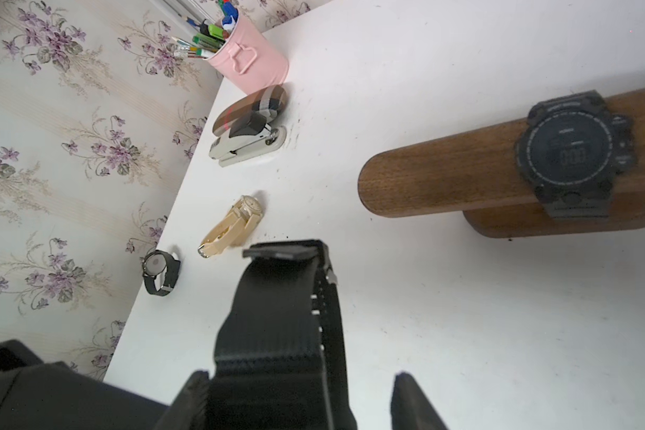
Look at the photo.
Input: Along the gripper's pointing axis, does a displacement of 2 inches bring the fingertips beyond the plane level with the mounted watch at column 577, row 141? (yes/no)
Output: No.
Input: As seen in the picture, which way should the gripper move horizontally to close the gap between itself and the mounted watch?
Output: Right.
